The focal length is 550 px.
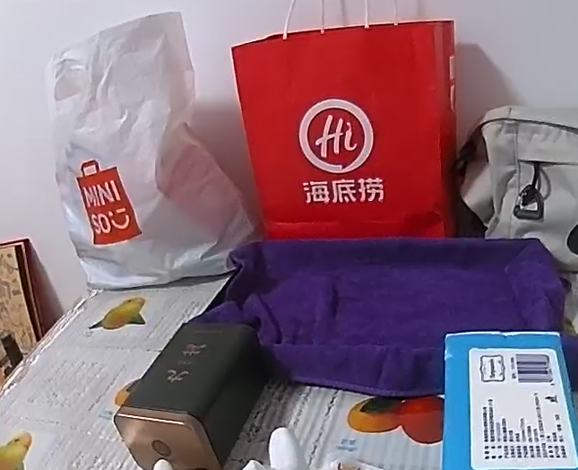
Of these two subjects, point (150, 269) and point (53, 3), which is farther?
point (53, 3)

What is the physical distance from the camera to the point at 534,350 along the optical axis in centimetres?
36.1

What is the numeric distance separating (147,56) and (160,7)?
0.210 meters

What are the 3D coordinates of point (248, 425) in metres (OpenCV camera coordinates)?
(-0.038, 0.155, 0.444)

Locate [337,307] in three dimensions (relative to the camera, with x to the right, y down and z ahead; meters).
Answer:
(0.050, 0.075, 0.571)

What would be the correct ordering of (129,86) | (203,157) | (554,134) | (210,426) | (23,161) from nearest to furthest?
(210,426) < (554,134) < (129,86) < (203,157) < (23,161)

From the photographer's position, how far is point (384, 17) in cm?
66.1

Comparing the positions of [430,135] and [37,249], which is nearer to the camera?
[430,135]

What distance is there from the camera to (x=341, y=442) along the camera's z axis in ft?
1.320

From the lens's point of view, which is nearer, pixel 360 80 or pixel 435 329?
pixel 435 329

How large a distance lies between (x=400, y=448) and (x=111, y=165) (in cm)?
44.6

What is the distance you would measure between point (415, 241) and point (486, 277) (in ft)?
0.294

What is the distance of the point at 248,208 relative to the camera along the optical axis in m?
0.730

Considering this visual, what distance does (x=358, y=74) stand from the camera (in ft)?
1.887

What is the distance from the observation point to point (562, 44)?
1.969ft

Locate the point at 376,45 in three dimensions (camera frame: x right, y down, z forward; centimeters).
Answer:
(8.0, -20.1, 55.7)

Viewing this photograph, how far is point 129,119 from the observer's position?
0.608 m

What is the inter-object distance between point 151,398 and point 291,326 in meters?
0.191

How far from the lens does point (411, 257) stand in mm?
612

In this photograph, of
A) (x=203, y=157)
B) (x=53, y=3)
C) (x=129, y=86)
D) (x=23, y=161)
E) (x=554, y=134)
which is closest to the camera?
(x=554, y=134)

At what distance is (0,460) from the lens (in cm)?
47.0

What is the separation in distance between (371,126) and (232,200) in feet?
0.664

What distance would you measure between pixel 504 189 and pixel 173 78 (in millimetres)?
398
